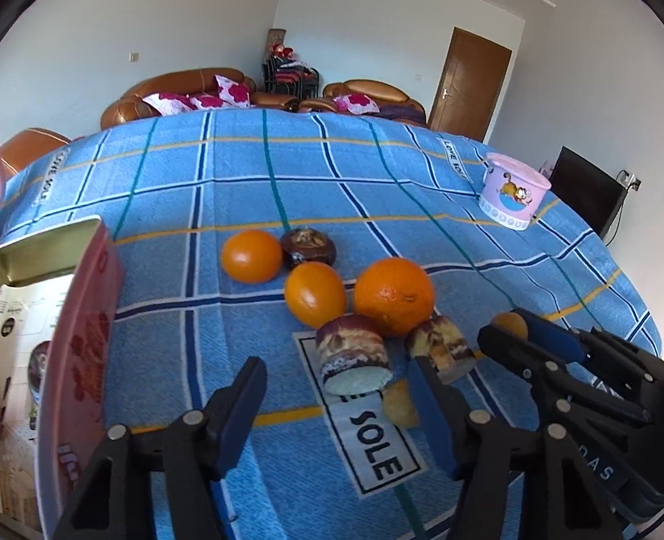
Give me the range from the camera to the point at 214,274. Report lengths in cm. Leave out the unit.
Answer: 17.8
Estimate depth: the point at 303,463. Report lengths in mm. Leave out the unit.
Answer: 100
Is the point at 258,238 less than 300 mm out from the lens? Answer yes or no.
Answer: Yes
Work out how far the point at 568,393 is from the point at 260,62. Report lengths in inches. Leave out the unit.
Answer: 173.5
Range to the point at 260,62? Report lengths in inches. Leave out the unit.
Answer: 121.6
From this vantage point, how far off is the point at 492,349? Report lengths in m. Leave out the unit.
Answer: 0.130
